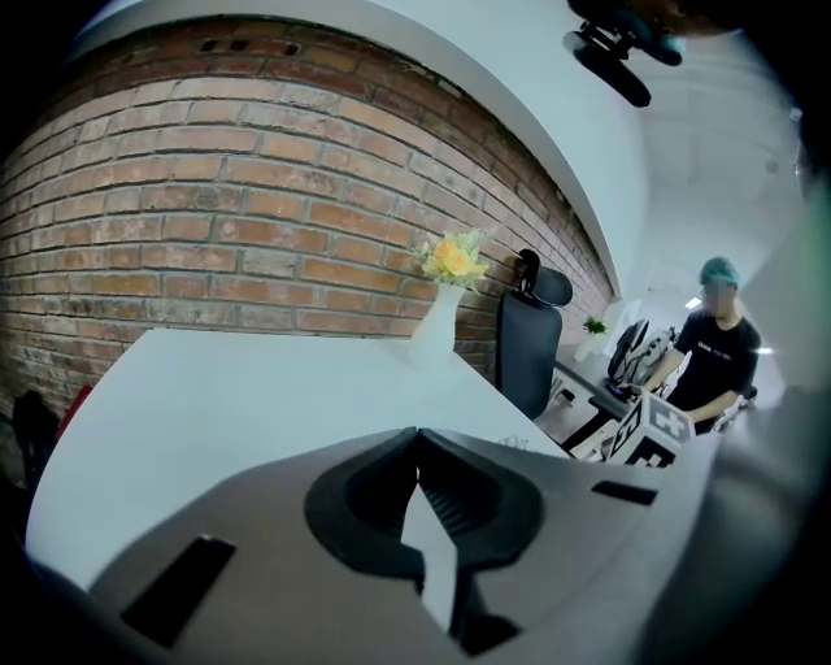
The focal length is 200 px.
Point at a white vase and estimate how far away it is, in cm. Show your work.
Location: (431, 343)
Opposite edges: (419, 322), (455, 329)
Size in pixels = sqrt((455 - 419)^2 + (329 - 322)^2) = 37 px
Real size ≈ 8.2 cm
Distance from the camera = focal length * real size / size in pixels = 200 * 8.2 / 37 = 44.3 cm
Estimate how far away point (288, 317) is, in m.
0.40
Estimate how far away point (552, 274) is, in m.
0.61
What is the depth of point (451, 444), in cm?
8.5
